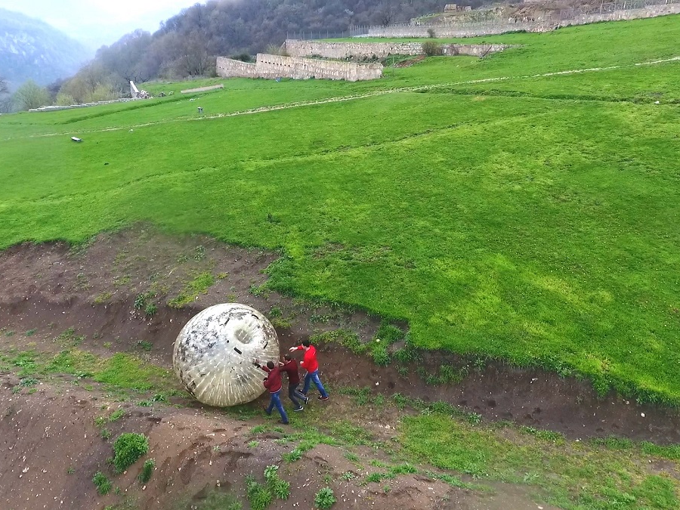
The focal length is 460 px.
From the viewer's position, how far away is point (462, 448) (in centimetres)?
1050

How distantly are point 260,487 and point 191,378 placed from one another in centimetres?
351

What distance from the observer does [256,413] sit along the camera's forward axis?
11.8m

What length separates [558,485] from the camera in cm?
921

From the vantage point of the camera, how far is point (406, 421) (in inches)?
452

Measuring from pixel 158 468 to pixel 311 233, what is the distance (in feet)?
34.4

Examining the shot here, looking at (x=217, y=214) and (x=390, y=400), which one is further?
(x=217, y=214)

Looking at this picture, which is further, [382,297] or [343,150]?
[343,150]

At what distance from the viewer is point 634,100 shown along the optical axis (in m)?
25.1

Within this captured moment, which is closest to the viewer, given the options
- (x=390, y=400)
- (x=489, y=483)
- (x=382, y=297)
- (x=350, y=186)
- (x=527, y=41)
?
(x=489, y=483)

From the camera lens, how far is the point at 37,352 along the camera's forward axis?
15524 millimetres

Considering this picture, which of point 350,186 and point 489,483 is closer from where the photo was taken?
point 489,483

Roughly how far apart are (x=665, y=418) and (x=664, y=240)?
7.35m

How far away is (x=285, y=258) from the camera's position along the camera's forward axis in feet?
56.4

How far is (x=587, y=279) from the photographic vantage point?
14.4m

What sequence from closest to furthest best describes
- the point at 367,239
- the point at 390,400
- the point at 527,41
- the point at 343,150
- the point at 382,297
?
the point at 390,400, the point at 382,297, the point at 367,239, the point at 343,150, the point at 527,41

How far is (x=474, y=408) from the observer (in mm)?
11646

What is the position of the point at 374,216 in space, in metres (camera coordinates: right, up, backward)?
(1.43, 1.60, -18.91)

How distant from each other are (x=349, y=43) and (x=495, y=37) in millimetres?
18484

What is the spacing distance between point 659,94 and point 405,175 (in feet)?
51.9

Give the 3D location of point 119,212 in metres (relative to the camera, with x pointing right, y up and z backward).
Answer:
(-10.48, 2.01, -21.92)

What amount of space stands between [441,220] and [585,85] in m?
17.7

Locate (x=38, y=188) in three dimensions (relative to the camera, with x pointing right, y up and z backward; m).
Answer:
(-17.51, 3.86, -26.91)
